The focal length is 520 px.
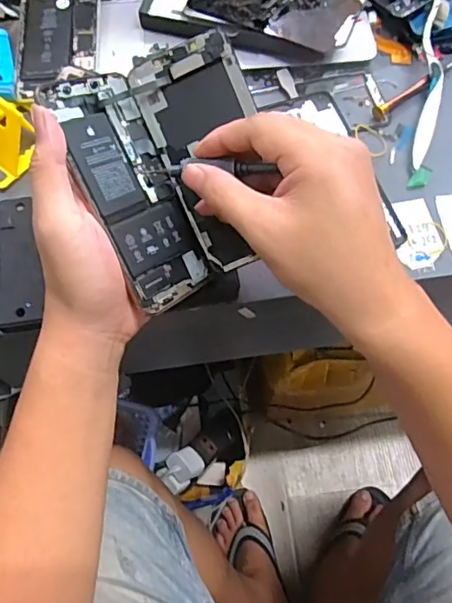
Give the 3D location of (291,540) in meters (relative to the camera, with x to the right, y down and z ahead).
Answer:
(0.121, 0.444, 0.972)

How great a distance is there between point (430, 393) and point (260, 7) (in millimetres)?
375

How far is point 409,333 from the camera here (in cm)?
28.4

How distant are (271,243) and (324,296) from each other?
4.1cm

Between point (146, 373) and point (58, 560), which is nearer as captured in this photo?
point (58, 560)

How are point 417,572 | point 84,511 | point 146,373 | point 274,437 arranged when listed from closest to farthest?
point 84,511, point 417,572, point 146,373, point 274,437

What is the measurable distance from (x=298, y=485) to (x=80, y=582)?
757mm

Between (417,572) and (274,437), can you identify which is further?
(274,437)

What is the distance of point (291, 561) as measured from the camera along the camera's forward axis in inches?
37.63

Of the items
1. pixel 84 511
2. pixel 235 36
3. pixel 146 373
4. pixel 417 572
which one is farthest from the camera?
pixel 146 373

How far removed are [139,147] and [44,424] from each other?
190 millimetres

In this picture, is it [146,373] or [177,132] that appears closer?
[177,132]

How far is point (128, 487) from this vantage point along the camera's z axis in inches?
22.92

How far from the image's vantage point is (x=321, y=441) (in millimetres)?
1060

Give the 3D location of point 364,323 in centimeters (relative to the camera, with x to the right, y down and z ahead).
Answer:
(7.6, 1.2, 28.5)

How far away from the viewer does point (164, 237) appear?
1.153 feet

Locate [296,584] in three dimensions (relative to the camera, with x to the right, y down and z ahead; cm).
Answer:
(12.6, 50.7, 94.1)

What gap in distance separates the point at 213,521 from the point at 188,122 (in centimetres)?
80.5

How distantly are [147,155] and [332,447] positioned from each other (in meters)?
0.85

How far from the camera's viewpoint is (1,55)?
466 millimetres

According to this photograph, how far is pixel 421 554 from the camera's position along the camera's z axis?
570mm

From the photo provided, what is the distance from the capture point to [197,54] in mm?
342

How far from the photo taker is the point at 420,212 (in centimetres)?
42.0
